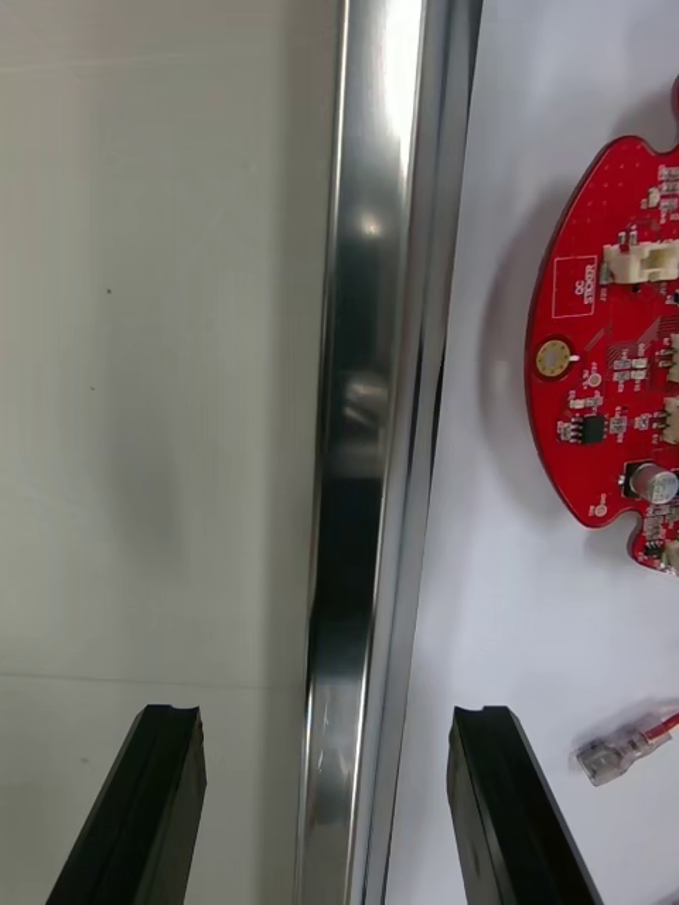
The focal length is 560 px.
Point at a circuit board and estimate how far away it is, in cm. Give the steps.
Location: (601, 344)
Opposite edges: (601, 152), (601, 526)
Span in the image = 526 - 152 = 374 px
Physical span ≈ 6.3 cm
Depth = focal length * physical span / span in the image = 560 * 6.3 / 374 = 9.4 cm
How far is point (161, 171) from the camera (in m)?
0.10
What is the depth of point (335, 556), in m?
0.09
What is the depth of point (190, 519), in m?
0.12
